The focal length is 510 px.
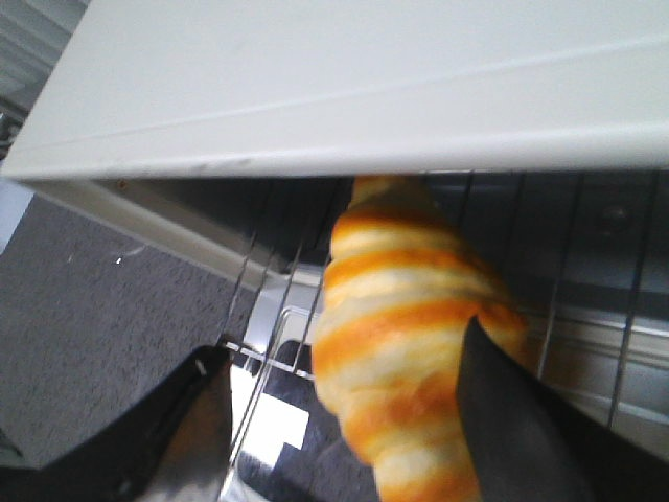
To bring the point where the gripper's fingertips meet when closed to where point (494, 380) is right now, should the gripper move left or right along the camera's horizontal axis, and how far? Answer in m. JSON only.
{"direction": "right", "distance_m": 0.026}

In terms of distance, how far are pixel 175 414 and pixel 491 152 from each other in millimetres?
63

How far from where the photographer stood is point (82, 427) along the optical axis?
18.66 inches

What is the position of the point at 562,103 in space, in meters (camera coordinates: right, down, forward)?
(0.027, -0.016, 0.061)

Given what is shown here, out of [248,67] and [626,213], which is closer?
[248,67]

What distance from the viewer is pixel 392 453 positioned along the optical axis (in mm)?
156

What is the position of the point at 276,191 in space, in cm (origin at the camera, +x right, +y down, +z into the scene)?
(-3.3, -2.9, 31.3)

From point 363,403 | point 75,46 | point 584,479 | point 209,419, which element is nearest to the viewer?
point 584,479

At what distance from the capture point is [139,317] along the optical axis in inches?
19.38

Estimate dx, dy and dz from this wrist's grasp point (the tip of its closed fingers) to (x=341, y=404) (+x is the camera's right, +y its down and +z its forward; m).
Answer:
(0.000, 0.024, 0.058)

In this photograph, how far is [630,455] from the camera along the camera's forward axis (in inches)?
2.73

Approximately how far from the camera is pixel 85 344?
53.6 centimetres

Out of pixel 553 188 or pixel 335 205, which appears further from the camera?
pixel 335 205

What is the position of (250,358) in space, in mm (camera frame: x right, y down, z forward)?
(-51, 75, 323)

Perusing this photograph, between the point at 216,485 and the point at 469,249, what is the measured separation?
0.385ft

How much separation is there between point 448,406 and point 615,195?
14.6 cm

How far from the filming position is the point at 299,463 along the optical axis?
0.302 meters

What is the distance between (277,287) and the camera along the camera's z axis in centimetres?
32.9

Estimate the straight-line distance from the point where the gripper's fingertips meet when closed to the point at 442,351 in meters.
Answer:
0.049

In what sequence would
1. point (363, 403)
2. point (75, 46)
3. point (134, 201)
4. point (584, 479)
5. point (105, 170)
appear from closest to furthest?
point (584, 479) < point (105, 170) < point (363, 403) < point (75, 46) < point (134, 201)

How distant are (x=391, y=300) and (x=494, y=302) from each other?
32 millimetres

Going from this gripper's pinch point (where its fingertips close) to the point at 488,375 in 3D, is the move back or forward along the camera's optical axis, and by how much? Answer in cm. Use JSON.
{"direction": "back", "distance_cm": 2.3}

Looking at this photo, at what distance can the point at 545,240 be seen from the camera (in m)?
0.250

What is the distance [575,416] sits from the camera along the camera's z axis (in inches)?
3.16

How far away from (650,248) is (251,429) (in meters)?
0.235

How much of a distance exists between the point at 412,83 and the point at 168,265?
1.500 feet
